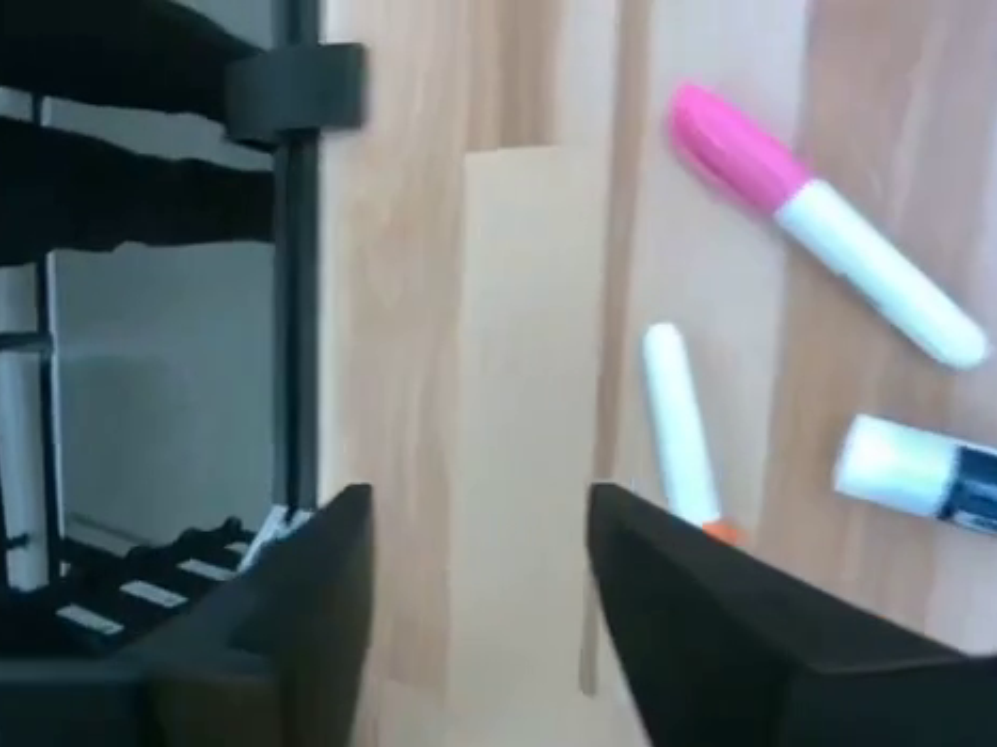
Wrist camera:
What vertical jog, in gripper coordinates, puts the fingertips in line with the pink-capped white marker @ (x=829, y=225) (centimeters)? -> Up 3.6 centimeters.
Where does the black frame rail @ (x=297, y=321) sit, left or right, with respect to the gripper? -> Left.
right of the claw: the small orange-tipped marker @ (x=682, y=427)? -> Yes.
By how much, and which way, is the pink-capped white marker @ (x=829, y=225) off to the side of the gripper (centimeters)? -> Right 8.0 centimeters.
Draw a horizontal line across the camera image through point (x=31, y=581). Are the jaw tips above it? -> Yes.
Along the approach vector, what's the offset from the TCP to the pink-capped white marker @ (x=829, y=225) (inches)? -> Around 2.3 inches.
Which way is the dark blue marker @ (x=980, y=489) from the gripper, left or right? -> Right.
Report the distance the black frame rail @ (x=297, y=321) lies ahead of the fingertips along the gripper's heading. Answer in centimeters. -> Around 13.8 centimeters.
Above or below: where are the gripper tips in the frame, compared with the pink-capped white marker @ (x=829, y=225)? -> Below.
